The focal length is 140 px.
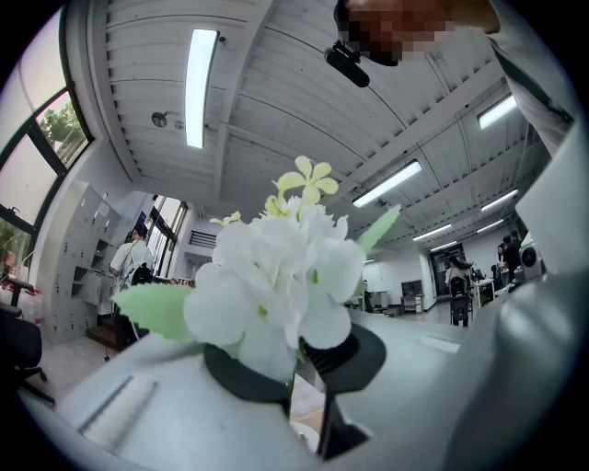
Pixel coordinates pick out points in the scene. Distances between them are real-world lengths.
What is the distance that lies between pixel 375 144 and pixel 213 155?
229.0 centimetres

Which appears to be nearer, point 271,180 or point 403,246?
point 271,180

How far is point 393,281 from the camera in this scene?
176.87 inches

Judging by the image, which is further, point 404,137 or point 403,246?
point 403,246

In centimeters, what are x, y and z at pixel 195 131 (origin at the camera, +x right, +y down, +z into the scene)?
(-98.4, -105.4, 106.3)

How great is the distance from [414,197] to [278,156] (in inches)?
115.74

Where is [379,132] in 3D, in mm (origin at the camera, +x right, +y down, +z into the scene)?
(1092, -1276, 1343)

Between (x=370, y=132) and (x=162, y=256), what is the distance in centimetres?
669.0

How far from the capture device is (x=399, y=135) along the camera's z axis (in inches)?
50.86

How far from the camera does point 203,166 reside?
1912 mm

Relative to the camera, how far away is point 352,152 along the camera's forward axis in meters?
1.678

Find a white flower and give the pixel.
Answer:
(276, 276)

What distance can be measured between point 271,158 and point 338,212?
1989 mm

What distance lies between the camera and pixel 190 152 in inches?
64.38

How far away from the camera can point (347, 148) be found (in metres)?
1.639

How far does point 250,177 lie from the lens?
2.199 meters

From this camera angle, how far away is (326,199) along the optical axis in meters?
2.561

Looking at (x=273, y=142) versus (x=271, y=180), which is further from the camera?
(x=271, y=180)
